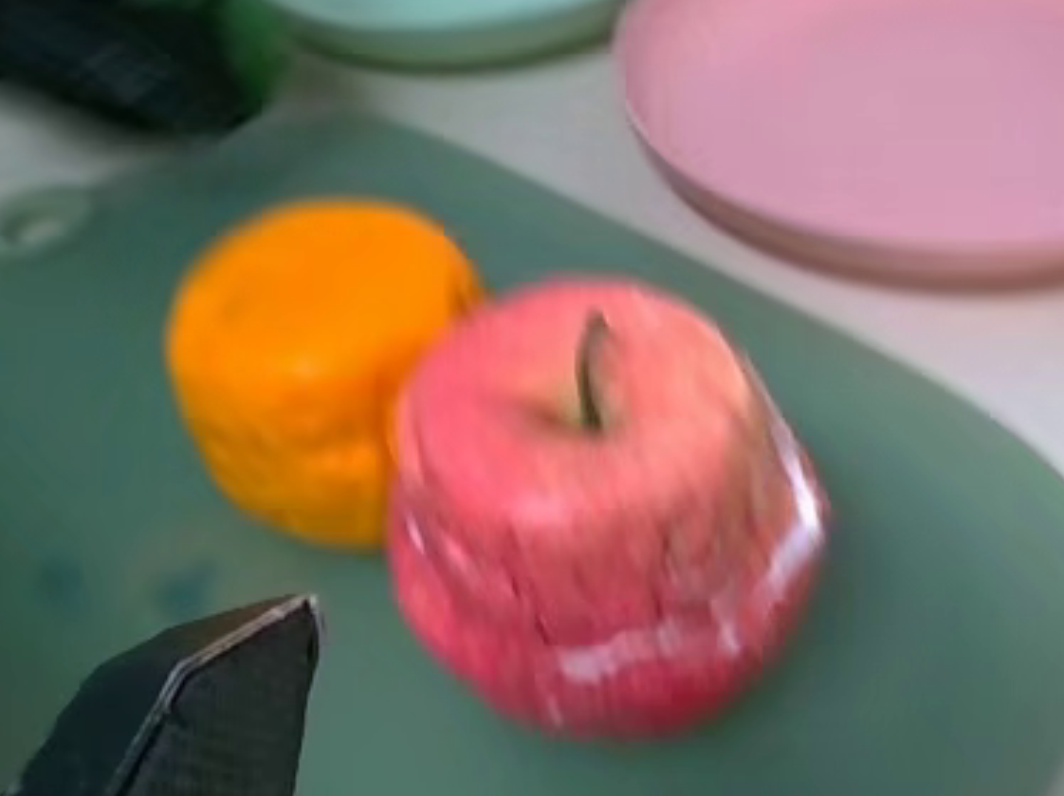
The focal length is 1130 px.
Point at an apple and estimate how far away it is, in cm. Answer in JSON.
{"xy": [596, 496], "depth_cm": 17.1}
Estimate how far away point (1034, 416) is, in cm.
26.3
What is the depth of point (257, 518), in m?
0.257
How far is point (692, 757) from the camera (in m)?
0.212
